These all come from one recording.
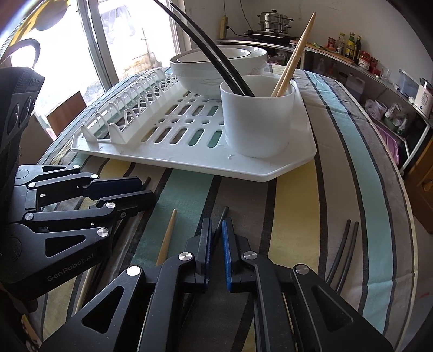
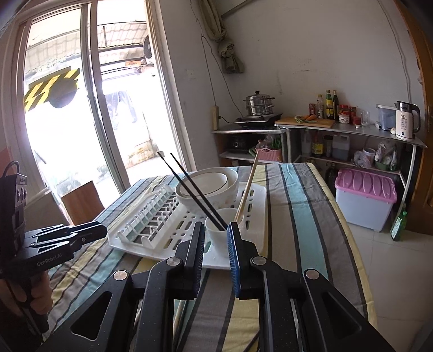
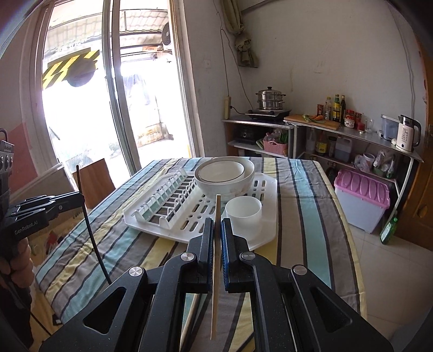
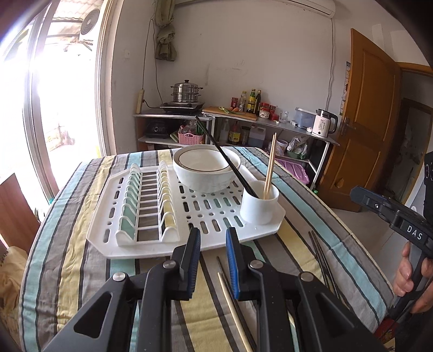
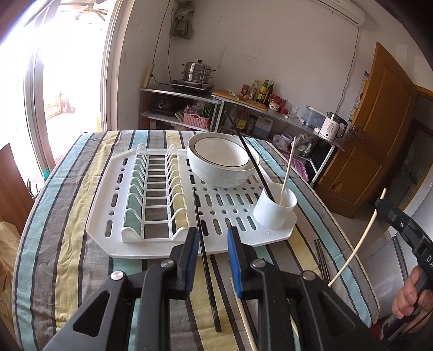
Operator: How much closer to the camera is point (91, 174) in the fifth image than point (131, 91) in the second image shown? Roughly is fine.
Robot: 236 cm.
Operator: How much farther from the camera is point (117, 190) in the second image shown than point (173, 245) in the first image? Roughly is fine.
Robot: 113 cm.
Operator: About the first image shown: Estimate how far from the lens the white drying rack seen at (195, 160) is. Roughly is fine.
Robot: 16 cm.
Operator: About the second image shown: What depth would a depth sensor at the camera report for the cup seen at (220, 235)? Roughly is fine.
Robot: 26 cm.
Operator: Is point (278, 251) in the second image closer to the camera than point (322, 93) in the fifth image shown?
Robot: Yes.
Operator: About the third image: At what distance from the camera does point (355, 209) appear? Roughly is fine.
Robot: 93 cm.
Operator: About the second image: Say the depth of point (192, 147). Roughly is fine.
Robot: 155 cm.
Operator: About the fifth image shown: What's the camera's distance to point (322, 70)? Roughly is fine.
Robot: 106 cm.
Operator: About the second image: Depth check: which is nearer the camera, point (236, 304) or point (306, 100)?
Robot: Point (236, 304).
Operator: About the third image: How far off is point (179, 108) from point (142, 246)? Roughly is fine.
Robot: 145 cm.
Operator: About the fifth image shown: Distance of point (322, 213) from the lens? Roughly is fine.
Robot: 39 cm.
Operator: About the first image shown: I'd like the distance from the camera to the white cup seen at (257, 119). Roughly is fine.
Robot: 12 cm.
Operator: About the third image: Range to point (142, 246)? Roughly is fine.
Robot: 32 cm.
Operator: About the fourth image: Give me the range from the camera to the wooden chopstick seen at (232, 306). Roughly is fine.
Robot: 18 cm.
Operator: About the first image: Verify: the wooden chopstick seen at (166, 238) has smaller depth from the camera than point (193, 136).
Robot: Yes.
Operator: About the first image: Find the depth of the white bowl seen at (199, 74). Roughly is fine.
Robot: 18 cm.
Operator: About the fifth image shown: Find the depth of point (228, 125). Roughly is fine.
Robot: 154 cm.
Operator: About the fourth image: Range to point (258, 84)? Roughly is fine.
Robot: 138 cm.
